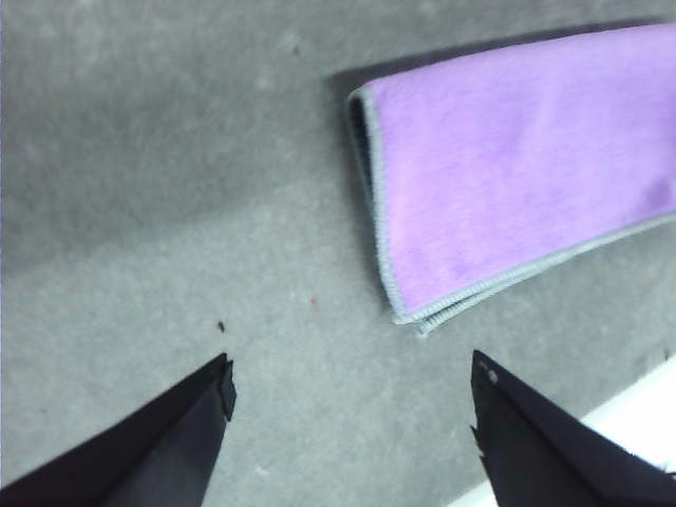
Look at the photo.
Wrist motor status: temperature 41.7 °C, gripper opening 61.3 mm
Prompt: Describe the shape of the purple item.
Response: Roughly rectangular

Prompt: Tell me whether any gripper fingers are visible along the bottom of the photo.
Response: Yes, two dark gripper fingers are visible there.

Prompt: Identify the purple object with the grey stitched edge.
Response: It is a folded cloth.

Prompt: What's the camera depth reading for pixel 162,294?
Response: Around 0.201 m

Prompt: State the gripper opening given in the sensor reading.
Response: 61.3 mm

